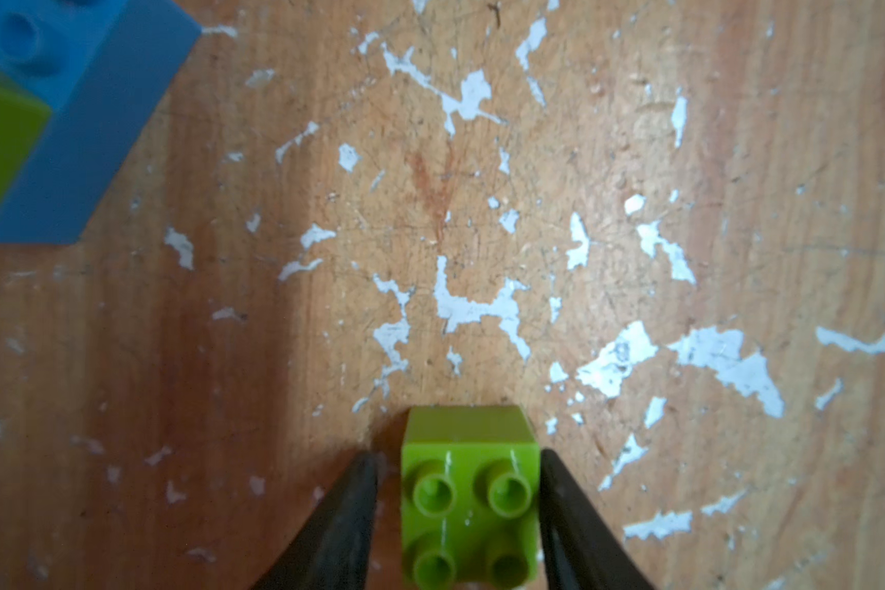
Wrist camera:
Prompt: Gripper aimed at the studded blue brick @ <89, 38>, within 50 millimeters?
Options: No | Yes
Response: No

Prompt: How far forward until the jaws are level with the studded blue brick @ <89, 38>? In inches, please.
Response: 0.9 inches

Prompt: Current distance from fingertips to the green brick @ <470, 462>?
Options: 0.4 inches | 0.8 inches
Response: 0.8 inches

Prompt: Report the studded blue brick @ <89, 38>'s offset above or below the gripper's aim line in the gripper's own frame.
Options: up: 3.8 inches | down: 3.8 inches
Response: up: 3.8 inches

